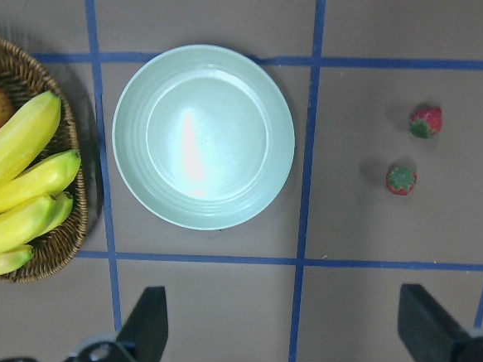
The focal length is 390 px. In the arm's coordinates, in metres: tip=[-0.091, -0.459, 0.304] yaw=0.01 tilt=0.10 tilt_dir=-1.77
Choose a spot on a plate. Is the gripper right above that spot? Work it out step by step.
Plate: at (202, 134)
Where the gripper would land: (275, 156)
Error right in the picture: about -0.081 m
Error up in the picture: about 0.024 m
Picture right, in the arm's axes = (cos(yaw), sin(yaw)) = (cos(0.01), sin(0.01)) = (1.000, 0.010)
Picture up, in the arm's axes = (-sin(yaw), cos(yaw)) = (-0.010, 1.000)
Move = error right * picture right + error up * picture up = -0.081 * (1.000, 0.010) + 0.024 * (-0.010, 1.000) = (-0.081, 0.023) m
Target = tip + move = (-0.091, -0.459) + (-0.081, 0.023) = (-0.172, -0.436) m
Distance to move = sqrt((-0.081)^2 + 0.023^2) = 0.084 m
Lined up (within 0.02 m)? 0.084 >= 0.02, so no
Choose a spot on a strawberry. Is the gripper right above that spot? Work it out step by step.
Strawberry: at (427, 119)
Where the gripper would land: (275, 156)
Error right in the picture: about 0.156 m
Error up in the picture: about 0.038 m
Picture right, in the arm's axes = (cos(yaw), sin(yaw)) = (cos(0.01), sin(0.01)) = (1.000, 0.010)
Picture up, in the arm's axes = (-sin(yaw), cos(yaw)) = (-0.010, 1.000)
Move = error right * picture right + error up * picture up = 0.156 * (1.000, 0.010) + 0.038 * (-0.010, 1.000) = (0.156, 0.040) m
Target = tip + move = (-0.091, -0.459) + (0.156, 0.040) = (0.065, -0.419) m
Distance to move = sqrt(0.156^2 + 0.040^2) = 0.161 m
Lined up (within 0.02 m)? 0.161 >= 0.02, so no
